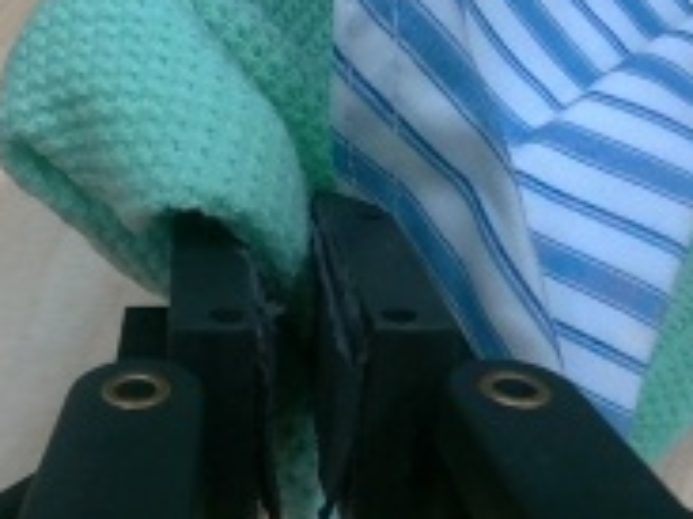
How far away from the viewer does the striped cloth seen at 588,66 sit? (in inches) Format: JSON Answer: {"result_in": 5.4}
nearer the camera? point 467,62 or the green cloth seen at 176,66
Format: JSON Answer: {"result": "green cloth seen at 176,66"}
closer one? point 111,346 / point 179,179
Format: JSON Answer: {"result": "point 179,179"}
How far is point 229,24 from me, looking through this camera? (in inches) Format: JSON Answer: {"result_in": 4.0}
Can you tell if point 217,54 is more than 9 inches away from the camera? Format: JSON Answer: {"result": false}
How far off is point 649,81 from whoever took this picture? (in inches) Format: JSON Answer: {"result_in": 5.3}
